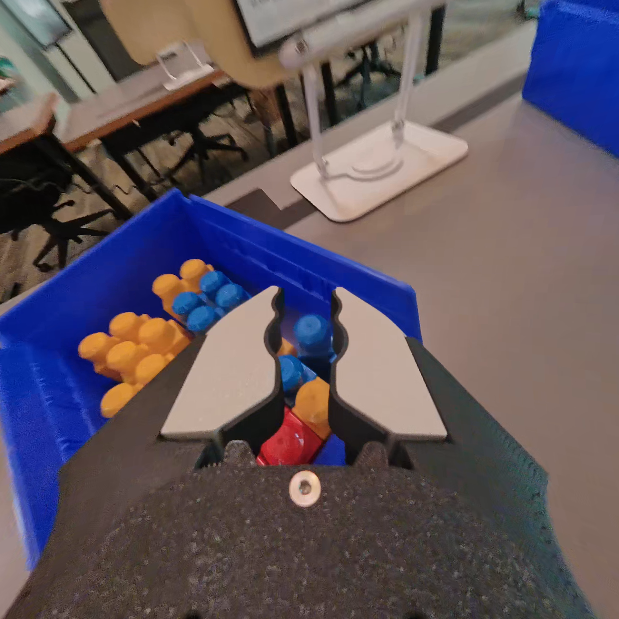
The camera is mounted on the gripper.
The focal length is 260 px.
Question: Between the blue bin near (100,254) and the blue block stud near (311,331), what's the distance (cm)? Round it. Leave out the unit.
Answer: 23

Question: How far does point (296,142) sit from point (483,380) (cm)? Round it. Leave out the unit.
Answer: 207

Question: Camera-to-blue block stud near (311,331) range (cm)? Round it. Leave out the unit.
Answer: 19

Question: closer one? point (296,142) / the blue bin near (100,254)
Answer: blue bin near (100,254)

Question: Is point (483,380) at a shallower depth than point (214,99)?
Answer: yep

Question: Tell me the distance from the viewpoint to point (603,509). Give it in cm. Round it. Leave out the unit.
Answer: 15

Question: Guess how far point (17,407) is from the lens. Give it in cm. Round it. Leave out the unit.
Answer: 18

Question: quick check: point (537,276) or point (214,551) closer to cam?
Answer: point (214,551)

